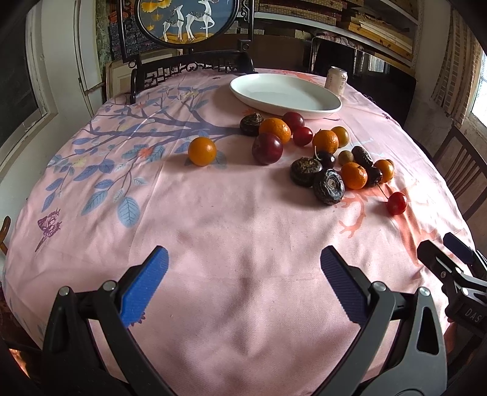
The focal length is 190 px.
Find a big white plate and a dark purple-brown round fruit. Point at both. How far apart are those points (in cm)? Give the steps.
Big white plate: at (274, 94), depth ≈ 40.3 cm
Dark purple-brown round fruit: at (268, 147), depth ≈ 21.9 cm
Difference across the image ≈ 18.9 cm
Depth difference = 40.3 - 21.9 = 18.4 cm
Straight-line distance = √(difference across the image² + depth difference²) = √(18.9² + 18.4²) = 26.4 cm
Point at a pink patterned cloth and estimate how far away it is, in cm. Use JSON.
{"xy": [244, 314], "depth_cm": 12.3}
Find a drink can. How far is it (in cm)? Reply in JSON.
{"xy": [337, 77], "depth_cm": 43.3}
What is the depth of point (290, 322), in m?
0.118
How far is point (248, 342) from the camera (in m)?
0.107
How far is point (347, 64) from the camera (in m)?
1.892
